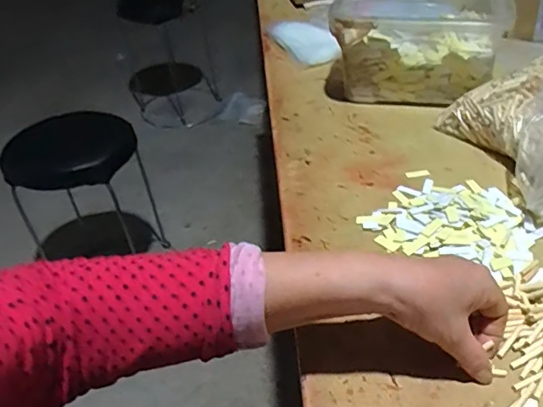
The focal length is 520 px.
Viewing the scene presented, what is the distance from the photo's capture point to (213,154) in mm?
1835

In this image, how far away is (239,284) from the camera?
0.338 m

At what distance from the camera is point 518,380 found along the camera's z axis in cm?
37.0

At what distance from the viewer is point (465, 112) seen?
2.061ft

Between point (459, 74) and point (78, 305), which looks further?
point (459, 74)

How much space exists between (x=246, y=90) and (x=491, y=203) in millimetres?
1682

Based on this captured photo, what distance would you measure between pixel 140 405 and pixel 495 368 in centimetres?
91.0

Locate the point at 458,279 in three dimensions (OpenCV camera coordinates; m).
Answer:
(0.131, 0.054, 0.348)

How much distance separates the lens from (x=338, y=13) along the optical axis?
0.667m

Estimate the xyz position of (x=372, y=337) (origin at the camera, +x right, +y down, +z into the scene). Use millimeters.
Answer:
(84, 112, 418)

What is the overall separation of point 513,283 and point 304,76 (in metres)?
0.493

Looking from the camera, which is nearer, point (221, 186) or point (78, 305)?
point (78, 305)

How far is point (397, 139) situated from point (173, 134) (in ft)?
4.729

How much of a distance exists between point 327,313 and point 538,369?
0.176 metres

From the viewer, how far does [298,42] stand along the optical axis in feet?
2.852

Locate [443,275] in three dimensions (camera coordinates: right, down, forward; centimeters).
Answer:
(11.9, 5.0, 34.6)

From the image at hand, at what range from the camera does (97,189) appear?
1772 millimetres

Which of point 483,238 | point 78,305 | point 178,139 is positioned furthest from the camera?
point 178,139

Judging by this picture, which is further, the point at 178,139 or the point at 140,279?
the point at 178,139

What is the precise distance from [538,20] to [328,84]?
37.5 centimetres

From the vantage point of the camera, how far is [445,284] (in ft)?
1.126

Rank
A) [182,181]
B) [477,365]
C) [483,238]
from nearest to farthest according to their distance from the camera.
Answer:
[477,365] < [483,238] < [182,181]

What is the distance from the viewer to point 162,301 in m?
0.337
